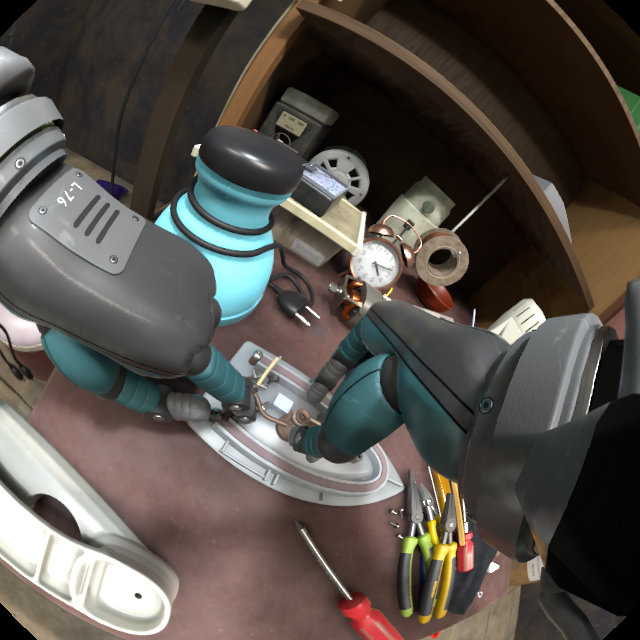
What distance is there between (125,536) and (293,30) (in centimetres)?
55.3

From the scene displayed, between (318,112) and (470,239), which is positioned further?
(470,239)

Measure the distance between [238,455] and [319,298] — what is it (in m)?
0.207

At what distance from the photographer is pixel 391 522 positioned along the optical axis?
17.7 centimetres

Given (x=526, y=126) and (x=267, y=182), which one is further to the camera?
(x=526, y=126)

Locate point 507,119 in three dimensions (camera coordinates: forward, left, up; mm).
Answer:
(406, -503, 538)

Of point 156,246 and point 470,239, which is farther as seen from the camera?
point 470,239

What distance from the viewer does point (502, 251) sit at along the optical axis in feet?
2.187

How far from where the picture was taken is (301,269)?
0.328 meters

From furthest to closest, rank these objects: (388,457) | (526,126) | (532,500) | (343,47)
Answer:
1. (526,126)
2. (343,47)
3. (388,457)
4. (532,500)

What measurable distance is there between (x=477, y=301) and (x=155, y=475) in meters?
0.910

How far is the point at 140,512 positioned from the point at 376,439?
14.6 cm

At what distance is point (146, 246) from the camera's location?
7.7 centimetres

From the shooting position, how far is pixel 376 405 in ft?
0.279

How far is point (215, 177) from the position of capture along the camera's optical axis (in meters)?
0.134

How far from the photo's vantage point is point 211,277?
10.6 cm

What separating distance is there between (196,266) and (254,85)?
37.6 centimetres

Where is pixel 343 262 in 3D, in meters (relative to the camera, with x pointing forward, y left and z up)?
(0.405, -0.038, 0.092)

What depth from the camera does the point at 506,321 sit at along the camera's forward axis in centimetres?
46.0

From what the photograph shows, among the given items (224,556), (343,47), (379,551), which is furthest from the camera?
(343,47)

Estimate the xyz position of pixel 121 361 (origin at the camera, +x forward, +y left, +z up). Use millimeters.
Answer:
(70, 69, -14)

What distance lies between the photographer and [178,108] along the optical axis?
16.4 cm

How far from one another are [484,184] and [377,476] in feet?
2.472
